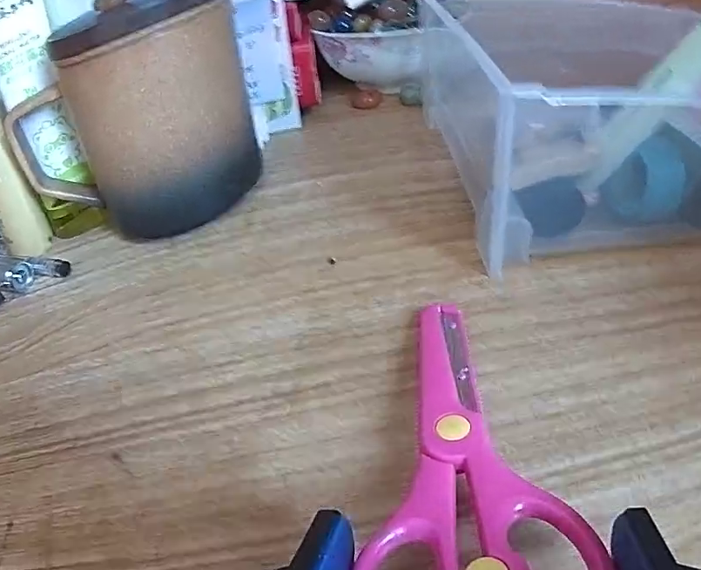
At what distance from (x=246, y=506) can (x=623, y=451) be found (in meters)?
0.116

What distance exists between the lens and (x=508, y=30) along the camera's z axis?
28.3 cm

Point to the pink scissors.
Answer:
(476, 520)

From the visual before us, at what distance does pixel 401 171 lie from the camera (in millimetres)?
274

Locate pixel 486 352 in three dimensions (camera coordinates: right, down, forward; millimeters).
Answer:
(46, 23, 177)

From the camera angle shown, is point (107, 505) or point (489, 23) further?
point (489, 23)

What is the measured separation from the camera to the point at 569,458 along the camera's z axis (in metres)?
0.141

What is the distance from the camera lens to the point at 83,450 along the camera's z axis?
175 millimetres

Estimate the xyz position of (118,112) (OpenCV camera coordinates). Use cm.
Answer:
(-10.4, -7.7, 21.1)

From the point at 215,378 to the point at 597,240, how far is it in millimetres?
158

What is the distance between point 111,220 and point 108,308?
7.8 centimetres

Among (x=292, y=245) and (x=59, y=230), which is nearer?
(x=292, y=245)

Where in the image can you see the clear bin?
[511,233]

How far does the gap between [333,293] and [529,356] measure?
0.263 ft

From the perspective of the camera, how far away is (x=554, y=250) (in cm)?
20.4

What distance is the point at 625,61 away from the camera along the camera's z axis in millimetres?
293

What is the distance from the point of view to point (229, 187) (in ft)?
0.849

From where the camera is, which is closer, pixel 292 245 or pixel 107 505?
pixel 107 505

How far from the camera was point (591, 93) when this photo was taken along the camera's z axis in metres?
0.154
